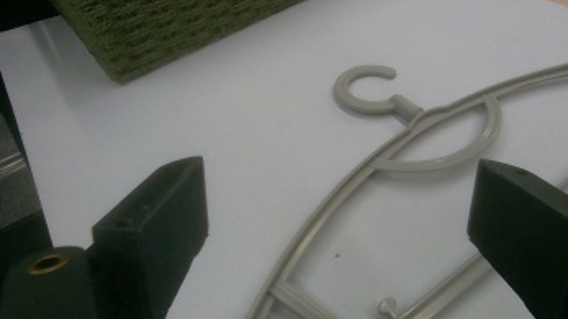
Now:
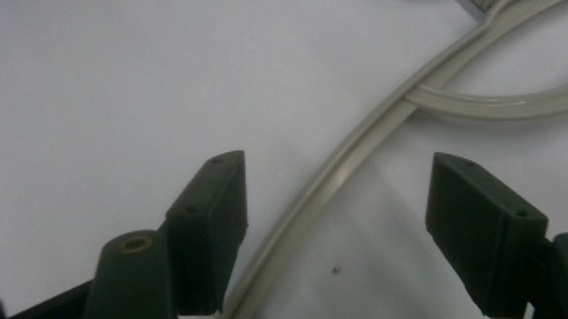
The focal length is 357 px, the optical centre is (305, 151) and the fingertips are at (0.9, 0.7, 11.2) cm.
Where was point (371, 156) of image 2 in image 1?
[351, 196]
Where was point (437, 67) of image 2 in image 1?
[385, 149]
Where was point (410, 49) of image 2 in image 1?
[371, 143]
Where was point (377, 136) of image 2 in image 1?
[354, 184]
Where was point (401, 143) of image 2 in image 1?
[369, 190]
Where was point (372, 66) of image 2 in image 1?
[350, 152]
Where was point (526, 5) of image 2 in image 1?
[430, 118]
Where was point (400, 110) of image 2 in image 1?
[366, 170]
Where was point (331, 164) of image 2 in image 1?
[327, 200]
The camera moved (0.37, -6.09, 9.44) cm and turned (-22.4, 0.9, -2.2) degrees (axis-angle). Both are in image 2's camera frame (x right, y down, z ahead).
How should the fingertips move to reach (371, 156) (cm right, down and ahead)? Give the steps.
Same point in image 1: (351, 196)
Lens distortion: small
With the camera's turn undone = (351, 196) rotated by (22.4, -0.9, 2.2) degrees = (347, 56)
Disparity in y = 56 - 156 = -100 px
Pixels from centre = 56 - 151 = -95 px
Depth = (focal length * move down - pixels from centre * move ahead) / disparity = (357 * (-6.09) - (-95) * 9.44) / (-100) = (-2174.13 - (-896.8)) / (-100) = -1277.33 / (-100) = 12.8 cm
Right of the camera = (x - centre x) * depth / focal length = (371 - 305) * 12.8 / 357 = 2.4 cm
Down from the camera = (y - centre y) * depth / focal length = (156 - 151) * 12.8 / 357 = 0.2 cm
From the fingertips = (right, down, depth) - fingertips = (2.4, 0.2, 12.8) - (0.9, 0.7, 11.2) = (1.5, -0.5, 1.6) cm
If I closed now, would that point be between the fingertips? no
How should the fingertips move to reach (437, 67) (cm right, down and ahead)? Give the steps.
Same point in image 1: (385, 149)
Lens distortion: small
With the camera's turn undone = (385, 149) rotated by (22.4, -0.9, 2.2) degrees = (388, 5)
Disparity in y = 5 - 67 = -62 px
Pixels from centre = 5 - 151 = -146 px
Depth = (focal length * move down - pixels from centre * move ahead) / disparity = (357 * (-6.09) - (-146) * 9.44) / (-62) = (-2174.13 - (-1378.24)) / (-62) = -795.89 / (-62) = 12.8 cm
Right of the camera = (x - centre x) * depth / focal length = (437 - 305) * 12.8 / 357 = 4.7 cm
Down from the camera = (y - centre y) * depth / focal length = (67 - 151) * 12.8 / 357 = -3.0 cm
From the fingertips = (right, down, depth) - fingertips = (4.7, -3.0, 12.8) - (0.9, 0.7, 11.2) = (3.8, -3.7, 1.6) cm
If I closed now, would that point be between the fingertips? no
